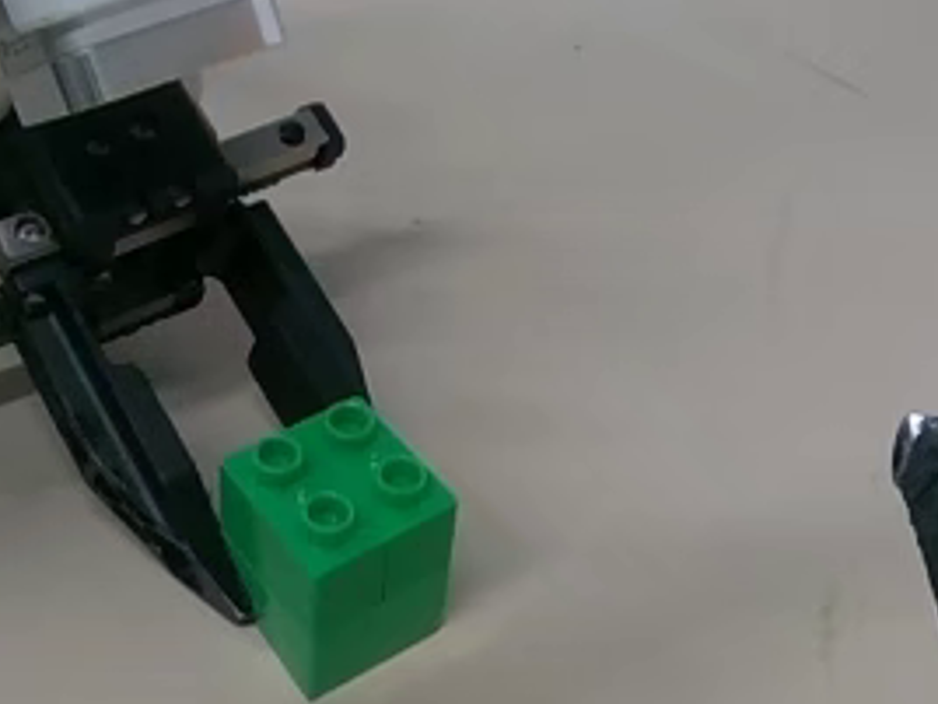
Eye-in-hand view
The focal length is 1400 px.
true width of the green cube @ [334, 516] (centimetres): 3.9
range to the green cube @ [334, 516] (centimetres): 23.4
